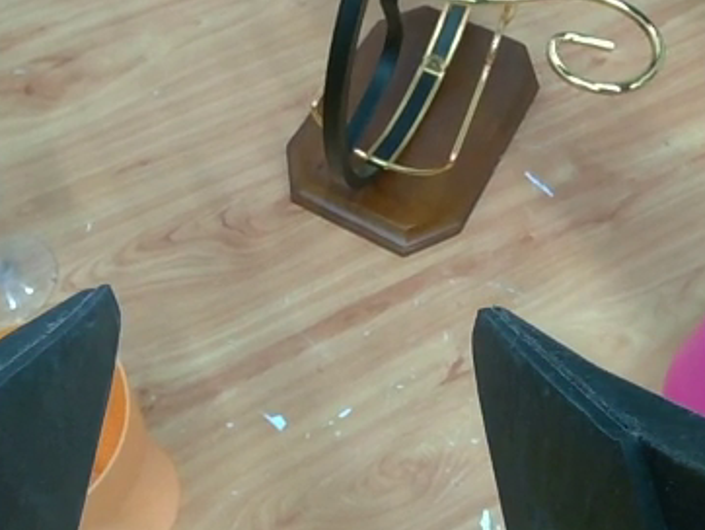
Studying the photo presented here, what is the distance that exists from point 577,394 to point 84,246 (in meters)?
0.47

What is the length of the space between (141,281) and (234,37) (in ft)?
0.74

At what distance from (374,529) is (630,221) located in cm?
27.8

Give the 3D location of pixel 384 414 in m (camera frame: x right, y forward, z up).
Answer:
(0.019, 0.475, -0.091)

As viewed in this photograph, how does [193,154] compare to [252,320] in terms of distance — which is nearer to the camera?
[252,320]

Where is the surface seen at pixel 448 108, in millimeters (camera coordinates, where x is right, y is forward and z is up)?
(71, 567, 117)

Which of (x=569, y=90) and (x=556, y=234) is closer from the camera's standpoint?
(x=556, y=234)

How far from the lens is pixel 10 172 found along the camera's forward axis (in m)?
0.54

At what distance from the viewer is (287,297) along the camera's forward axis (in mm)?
507

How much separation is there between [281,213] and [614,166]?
0.25m

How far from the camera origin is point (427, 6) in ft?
2.04

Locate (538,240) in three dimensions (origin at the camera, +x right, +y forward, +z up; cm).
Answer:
(12.8, 53.7, 1.8)

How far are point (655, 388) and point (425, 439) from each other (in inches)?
5.88

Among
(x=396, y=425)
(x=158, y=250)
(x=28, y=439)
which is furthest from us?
(x=158, y=250)

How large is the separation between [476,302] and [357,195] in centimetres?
10.8

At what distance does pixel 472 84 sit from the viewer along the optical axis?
22.90 inches

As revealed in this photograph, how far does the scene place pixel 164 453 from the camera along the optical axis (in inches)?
17.71

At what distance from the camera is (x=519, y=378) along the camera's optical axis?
12.2 centimetres

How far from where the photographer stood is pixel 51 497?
112 millimetres

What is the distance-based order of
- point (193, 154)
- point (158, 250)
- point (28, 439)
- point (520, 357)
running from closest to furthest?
point (28, 439) < point (520, 357) < point (158, 250) < point (193, 154)

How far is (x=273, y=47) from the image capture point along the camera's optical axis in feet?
1.99

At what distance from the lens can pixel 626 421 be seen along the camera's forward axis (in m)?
0.09

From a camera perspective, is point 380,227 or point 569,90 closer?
point 380,227
